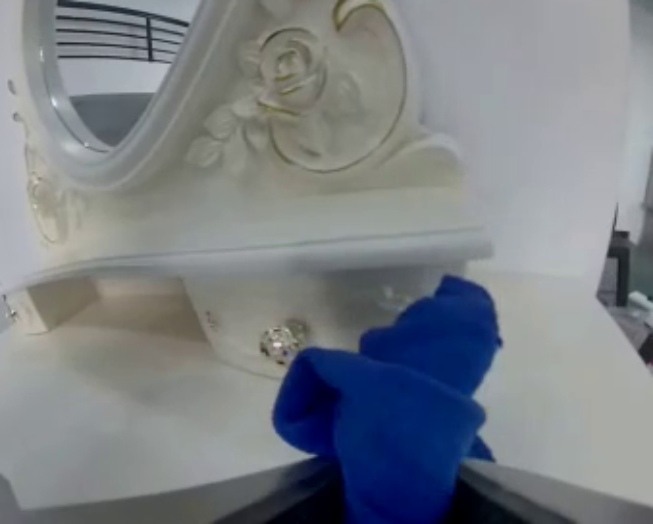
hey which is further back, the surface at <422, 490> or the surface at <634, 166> The surface at <634, 166>
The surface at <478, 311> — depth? Approx. 86 mm
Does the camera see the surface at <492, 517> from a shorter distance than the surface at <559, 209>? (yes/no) Yes
